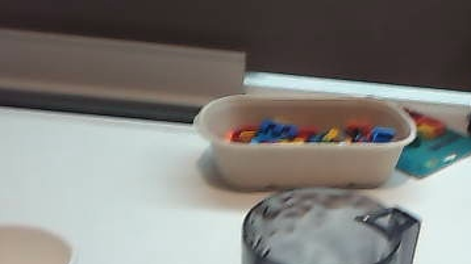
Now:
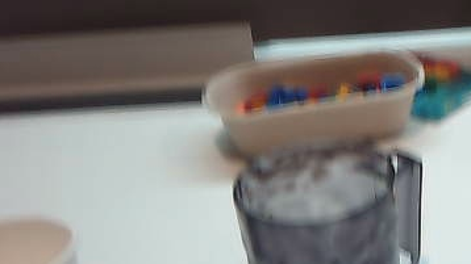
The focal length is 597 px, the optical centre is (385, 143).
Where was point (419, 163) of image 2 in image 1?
[418, 223]
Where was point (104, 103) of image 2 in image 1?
[86, 109]
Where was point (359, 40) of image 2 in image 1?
[349, 85]
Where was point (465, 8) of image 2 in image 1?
[455, 71]
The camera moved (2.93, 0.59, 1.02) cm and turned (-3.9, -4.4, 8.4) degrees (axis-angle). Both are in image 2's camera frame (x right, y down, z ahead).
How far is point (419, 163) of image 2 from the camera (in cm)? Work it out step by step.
Same point in image 1: (418, 223)
Lens distortion: small
Corrected for the turn = (418, 223) rotated by (3.9, 4.4, -8.4) degrees = (472, 174)
Shift in x = 472 - 419 = 53 px
Pixels from centre = 472 - 385 = 87 px
Depth = (focal length × move right - pixels from centre × move ahead) / shift = (597 × 2.93 - 87 × 1.02) / 53 = (1749.21 - 88.74) / 53 = 1660.47 / 53 = 31.3 cm
